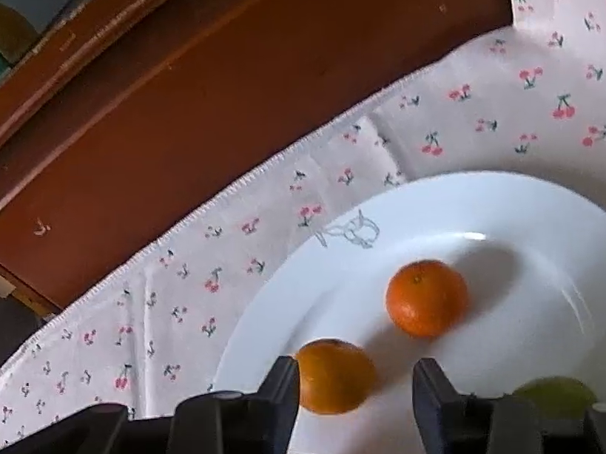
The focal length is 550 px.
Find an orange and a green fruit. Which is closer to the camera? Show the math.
Orange: at (425, 293), depth ≈ 21.4 cm
Green fruit: at (561, 396), depth ≈ 15.8 cm
Compare the depths: 15.8 < 21.4
Closer to the camera: green fruit
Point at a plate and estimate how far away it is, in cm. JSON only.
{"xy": [565, 296], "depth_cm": 20.5}
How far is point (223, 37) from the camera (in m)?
0.302
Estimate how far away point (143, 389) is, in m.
0.306
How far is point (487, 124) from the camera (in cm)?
29.1
